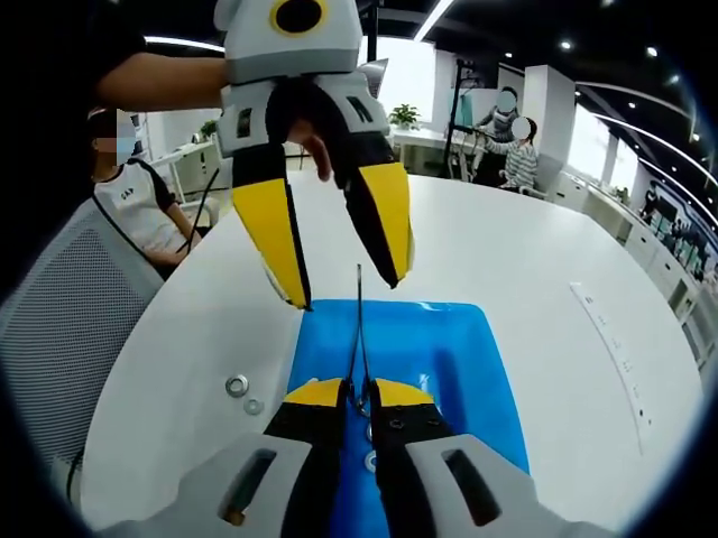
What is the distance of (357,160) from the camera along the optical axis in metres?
0.09

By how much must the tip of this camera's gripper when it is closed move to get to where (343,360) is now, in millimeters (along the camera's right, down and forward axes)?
(-17, 4, 48)

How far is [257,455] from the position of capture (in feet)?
0.15

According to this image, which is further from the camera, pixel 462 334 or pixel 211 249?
pixel 211 249

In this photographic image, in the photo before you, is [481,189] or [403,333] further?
[481,189]

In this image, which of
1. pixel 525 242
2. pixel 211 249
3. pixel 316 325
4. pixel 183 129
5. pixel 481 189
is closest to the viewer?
pixel 316 325

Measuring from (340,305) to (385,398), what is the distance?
76 mm

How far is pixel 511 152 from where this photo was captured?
155.2cm

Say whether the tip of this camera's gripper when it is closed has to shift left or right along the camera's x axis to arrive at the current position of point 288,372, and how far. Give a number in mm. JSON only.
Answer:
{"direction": "left", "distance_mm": 59}

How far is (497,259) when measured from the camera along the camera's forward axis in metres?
0.30

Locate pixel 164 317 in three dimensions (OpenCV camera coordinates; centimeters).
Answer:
(-21.3, 4.7, 18.9)

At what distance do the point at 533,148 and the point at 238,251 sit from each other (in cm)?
222.4

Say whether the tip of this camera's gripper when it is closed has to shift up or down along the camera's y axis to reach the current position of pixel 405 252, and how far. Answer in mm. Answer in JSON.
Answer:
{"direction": "up", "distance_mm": 70}

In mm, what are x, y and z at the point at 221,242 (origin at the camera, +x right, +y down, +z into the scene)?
(-206, -47, 307)

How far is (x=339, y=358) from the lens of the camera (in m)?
0.17

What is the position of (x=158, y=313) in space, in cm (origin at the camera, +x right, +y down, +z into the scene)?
(-22.6, 4.4, 19.2)

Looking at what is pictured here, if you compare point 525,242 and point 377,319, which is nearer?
point 377,319

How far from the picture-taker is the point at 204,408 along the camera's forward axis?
0.422 ft

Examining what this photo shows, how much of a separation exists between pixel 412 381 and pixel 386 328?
46 millimetres

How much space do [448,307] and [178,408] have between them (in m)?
0.22

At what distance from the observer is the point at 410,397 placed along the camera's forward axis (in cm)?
8.8

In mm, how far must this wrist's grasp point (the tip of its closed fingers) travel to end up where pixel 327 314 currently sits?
52

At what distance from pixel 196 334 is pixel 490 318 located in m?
0.29

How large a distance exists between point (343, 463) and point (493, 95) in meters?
2.25

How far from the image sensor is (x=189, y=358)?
0.16 metres

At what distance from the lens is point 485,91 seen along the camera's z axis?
44.85 inches

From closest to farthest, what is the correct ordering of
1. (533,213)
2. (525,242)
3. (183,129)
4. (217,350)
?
(217,350) → (525,242) → (533,213) → (183,129)
